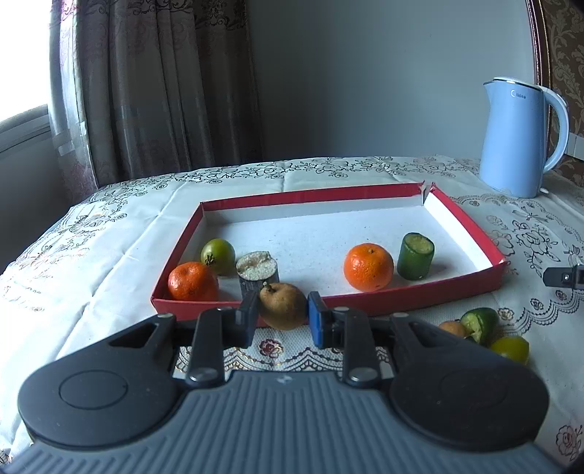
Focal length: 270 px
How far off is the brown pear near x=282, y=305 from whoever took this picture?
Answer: Roughly 0.137 metres from the viewpoint.
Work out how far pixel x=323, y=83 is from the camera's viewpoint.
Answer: Maybe 1.025 metres.
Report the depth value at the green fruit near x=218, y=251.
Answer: Maybe 0.249 metres.
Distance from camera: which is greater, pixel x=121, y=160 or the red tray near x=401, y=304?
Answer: Pixel x=121, y=160 lies farther out.
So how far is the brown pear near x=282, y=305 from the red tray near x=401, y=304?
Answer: I get 0.108 metres.
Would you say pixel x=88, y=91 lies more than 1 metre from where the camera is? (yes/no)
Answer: no
